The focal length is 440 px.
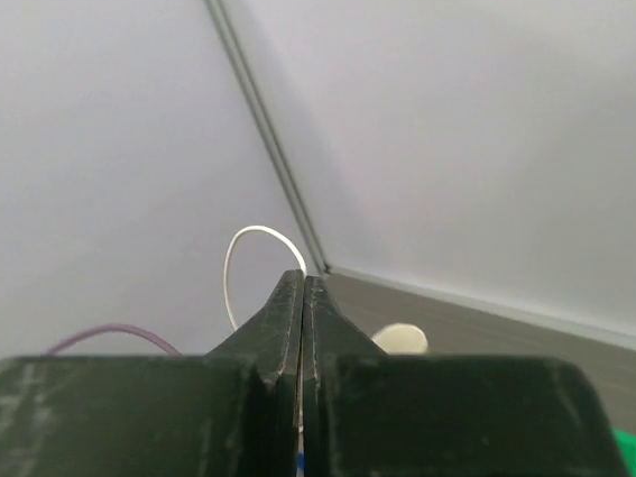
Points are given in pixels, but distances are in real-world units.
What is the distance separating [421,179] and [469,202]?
91mm

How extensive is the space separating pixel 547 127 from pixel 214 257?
2.118 feet

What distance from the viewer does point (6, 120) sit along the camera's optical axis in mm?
640

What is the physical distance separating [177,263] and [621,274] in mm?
744

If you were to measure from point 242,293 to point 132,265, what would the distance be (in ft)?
0.844

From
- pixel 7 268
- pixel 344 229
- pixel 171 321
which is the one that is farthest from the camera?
pixel 344 229

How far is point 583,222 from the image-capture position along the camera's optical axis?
614 mm

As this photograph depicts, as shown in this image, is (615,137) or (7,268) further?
(7,268)

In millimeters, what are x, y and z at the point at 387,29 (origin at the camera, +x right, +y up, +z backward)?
(102, 308, -644)

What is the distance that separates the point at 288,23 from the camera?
75.9cm

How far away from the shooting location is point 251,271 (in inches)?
38.78

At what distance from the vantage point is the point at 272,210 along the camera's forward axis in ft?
3.286

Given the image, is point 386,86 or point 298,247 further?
point 298,247

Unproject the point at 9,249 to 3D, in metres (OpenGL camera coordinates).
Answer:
(-0.475, -0.017, -0.663)

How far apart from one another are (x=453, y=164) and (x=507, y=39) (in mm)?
205

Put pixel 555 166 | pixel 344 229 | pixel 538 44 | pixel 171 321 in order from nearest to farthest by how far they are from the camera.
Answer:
pixel 538 44 → pixel 555 166 → pixel 171 321 → pixel 344 229

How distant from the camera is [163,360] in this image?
0.113ft

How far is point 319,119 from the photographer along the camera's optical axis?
844 millimetres

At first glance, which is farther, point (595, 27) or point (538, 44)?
point (538, 44)

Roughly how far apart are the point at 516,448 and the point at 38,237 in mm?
802

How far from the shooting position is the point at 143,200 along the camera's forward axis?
2.611 ft

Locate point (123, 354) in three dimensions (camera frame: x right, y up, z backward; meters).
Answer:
(-0.360, -0.214, -0.807)

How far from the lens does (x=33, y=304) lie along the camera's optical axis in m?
0.694
